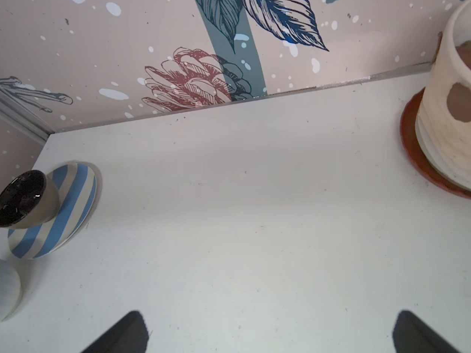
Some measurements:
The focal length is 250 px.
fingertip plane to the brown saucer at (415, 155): 29.8 cm
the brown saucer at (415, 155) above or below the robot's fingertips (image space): Above
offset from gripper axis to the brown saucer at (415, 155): Right: 22.1 cm; down: 5.2 cm
